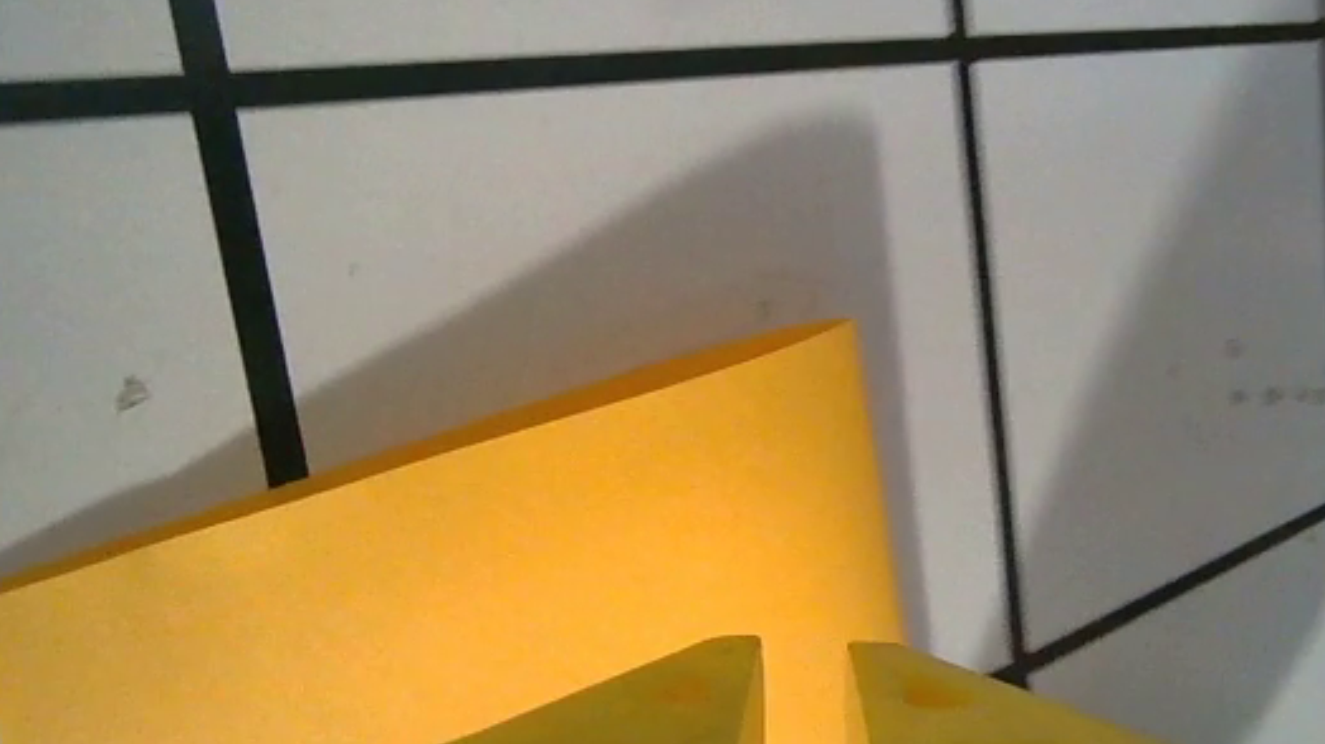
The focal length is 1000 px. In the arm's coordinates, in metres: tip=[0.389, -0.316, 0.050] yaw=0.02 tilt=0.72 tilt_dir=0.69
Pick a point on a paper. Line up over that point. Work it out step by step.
Paper: at (188, 687)
Where the gripper would land: (633, 591)
Gap right in the picture ≈ -0.048 m
Gap up in the picture ≈ -0.002 m
Picture right, in the arm's axes = (cos(yaw), sin(yaw)) = (cos(0.02), sin(0.02)) = (1.000, 0.020)
Picture up, in the arm's axes = (-sin(yaw), cos(yaw)) = (-0.020, 1.000)
Move = gap right * picture right + gap up * picture up = -0.048 * (1.000, 0.020) + (-0.002) * (-0.020, 1.000) = (-0.048, -0.003) m
Goal = tip + move = (0.389, -0.316) + (-0.048, -0.003) = (0.341, -0.319) m
Distance to move = sqrt((-0.048)^2 + (-0.003)^2) = 0.048 m
Lined up before the move (within 0.02 m)? 0.048 >= 0.02, so no
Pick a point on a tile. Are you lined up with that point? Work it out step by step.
Tile: at (1154, 178)
Where the gripper would land: (633, 591)
Gap right in the picture ≈ 0.099 m
Gap up in the picture ≈ 0.057 m
Picture right, in the arm's axes = (cos(yaw), sin(yaw)) = (cos(0.02), sin(0.02)) = (1.000, 0.020)
Picture up, in the arm's axes = (-sin(yaw), cos(yaw)) = (-0.020, 1.000)
Move = gap right * picture right + gap up * picture up = 0.099 * (1.000, 0.020) + 0.057 * (-0.020, 1.000) = (0.098, 0.059) m
Goal = tip + move = (0.389, -0.316) + (0.098, 0.059) = (0.487, -0.257) m
Distance to move = sqrt(0.098^2 + 0.059^2) = 0.114 m
Lined up (within 0.02 m)? 0.114 >= 0.02, so no
